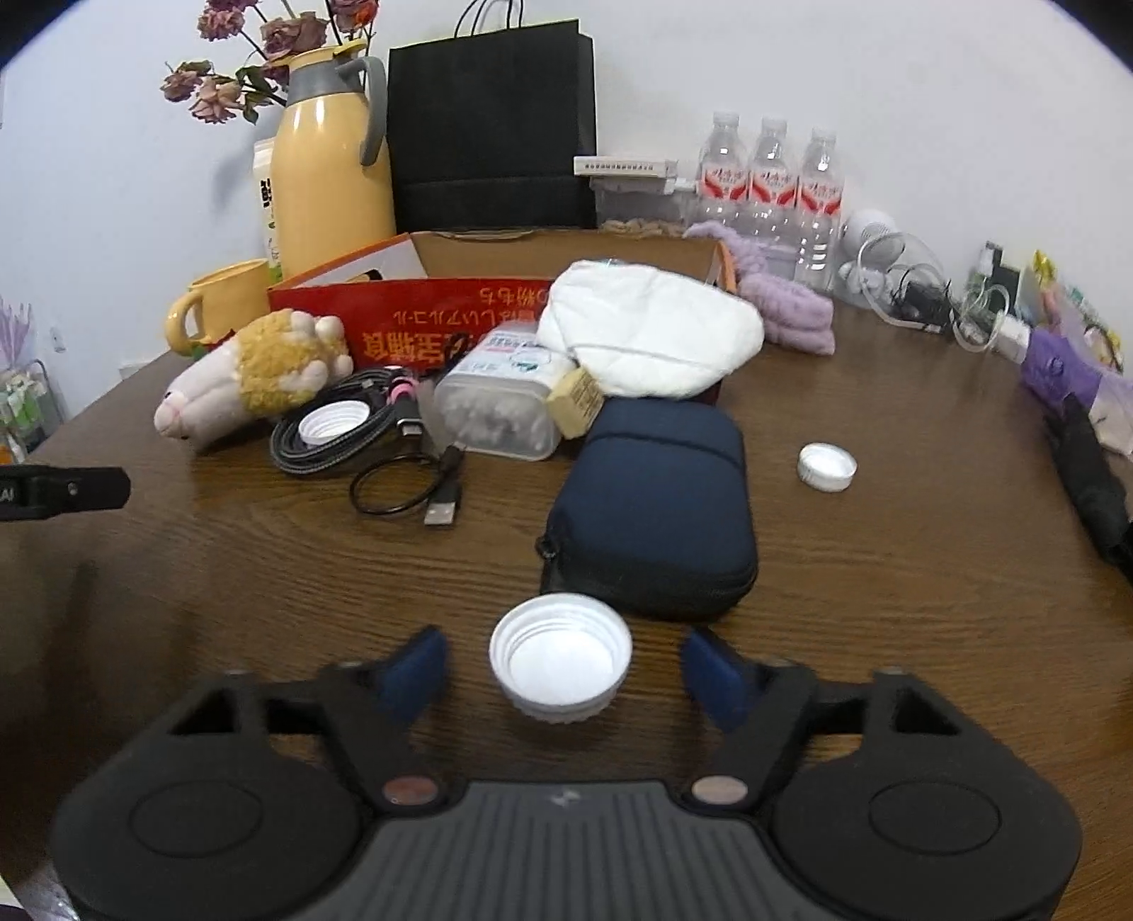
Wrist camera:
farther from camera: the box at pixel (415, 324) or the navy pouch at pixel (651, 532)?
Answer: the box
